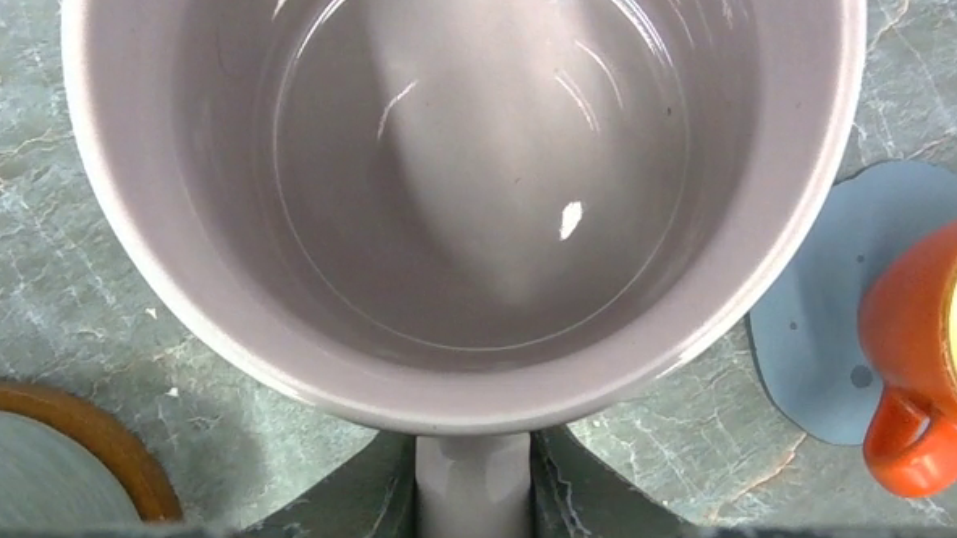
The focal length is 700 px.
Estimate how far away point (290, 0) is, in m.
0.118
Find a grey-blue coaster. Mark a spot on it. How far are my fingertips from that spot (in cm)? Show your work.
Where the fingertips would meet: pixel (477, 400), depth ≈ 15.0 cm
Grey-blue coaster: pixel (904, 197), depth ≈ 21.2 cm
Forward = object depth − fingertip depth = 21.2 − 15.0 = 6.2 cm
Right of the fingertips ≈ 13.0 cm
Down from the fingertips ≈ -5.5 cm
Distance = √(forward² + right² + down²) = √(6.2² + 13.0² + (-5.5)²) = 15.4 cm
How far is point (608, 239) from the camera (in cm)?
12.9
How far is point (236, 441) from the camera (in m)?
0.205
